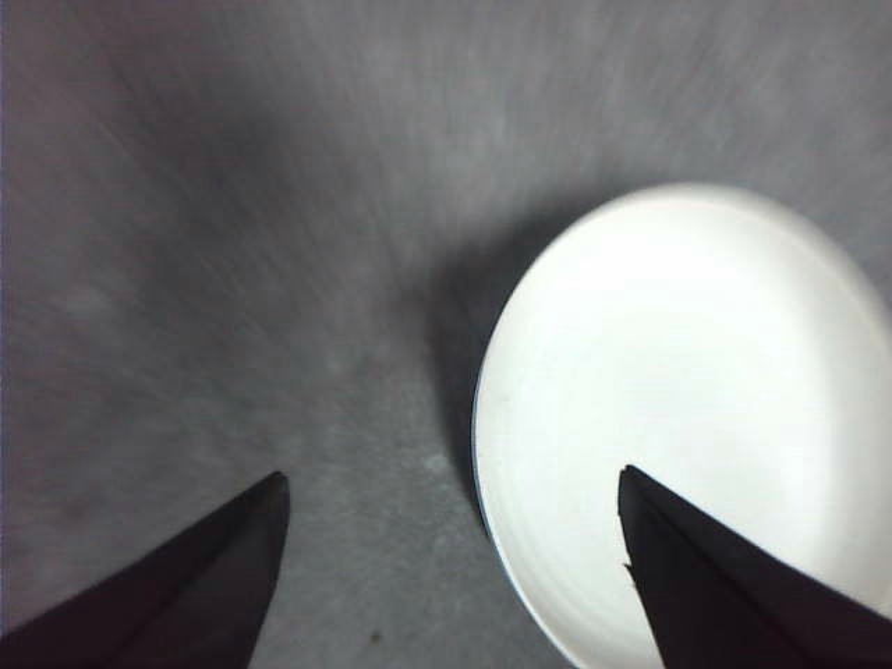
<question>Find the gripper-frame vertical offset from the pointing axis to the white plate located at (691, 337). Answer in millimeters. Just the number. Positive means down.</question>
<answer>32</answer>
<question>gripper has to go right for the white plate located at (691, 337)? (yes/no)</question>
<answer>yes</answer>
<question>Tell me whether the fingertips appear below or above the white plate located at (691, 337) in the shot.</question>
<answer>below</answer>
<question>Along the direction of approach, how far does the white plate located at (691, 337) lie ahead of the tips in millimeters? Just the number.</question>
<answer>167</answer>
